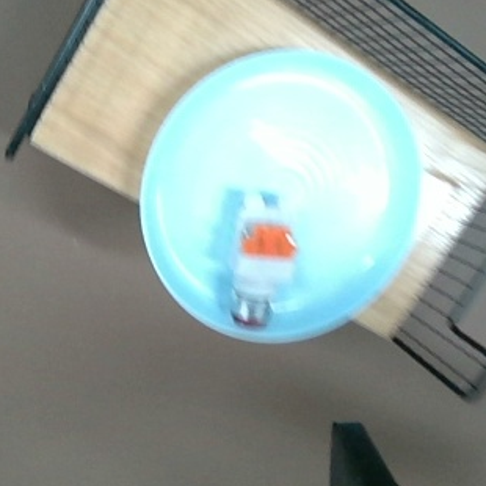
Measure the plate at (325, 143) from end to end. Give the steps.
Real size ≈ 18.4 cm
Endpoints: (260, 340), (302, 48)
Apparent size = √((302 − 260)² + (340 − 48)²) = 295 px
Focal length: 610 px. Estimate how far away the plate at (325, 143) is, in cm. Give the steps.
Distance = focal length × real size ÷ apparent size = 610 × 18.4 ÷ 295 = 38.0 cm
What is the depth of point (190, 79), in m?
0.37
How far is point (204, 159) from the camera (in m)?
0.38
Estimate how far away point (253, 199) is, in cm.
37.7
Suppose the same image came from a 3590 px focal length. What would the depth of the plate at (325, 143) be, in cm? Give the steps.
Distance = focal length × real size ÷ apparent size = 3590 × 18.4 ÷ 295 = 223.9 cm
